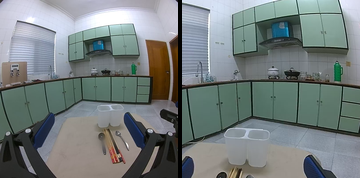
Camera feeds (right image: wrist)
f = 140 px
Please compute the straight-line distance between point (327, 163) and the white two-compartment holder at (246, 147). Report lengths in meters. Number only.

1.165

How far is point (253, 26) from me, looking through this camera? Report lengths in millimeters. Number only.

2661

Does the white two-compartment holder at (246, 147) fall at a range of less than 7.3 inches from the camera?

no

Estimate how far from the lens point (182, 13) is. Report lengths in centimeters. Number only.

178.1

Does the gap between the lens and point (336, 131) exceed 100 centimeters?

yes

